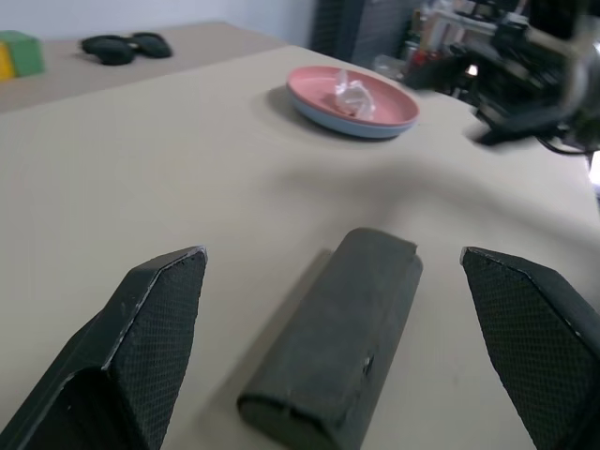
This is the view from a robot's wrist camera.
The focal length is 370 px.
The camera sees the surface at (378, 221) at a depth of 33.9 cm.
Between the pink plate at (314, 86) and the surface at (309, 259), the one that lies farther from the camera is the pink plate at (314, 86).
The surface at (561, 47) lies at roughly 23.8 cm from the camera.
The surface at (378, 221) and the pink plate at (314, 86) are 29.9 cm apart.
In camera coordinates, the surface at (262, 312) has a depth of 23.4 cm.
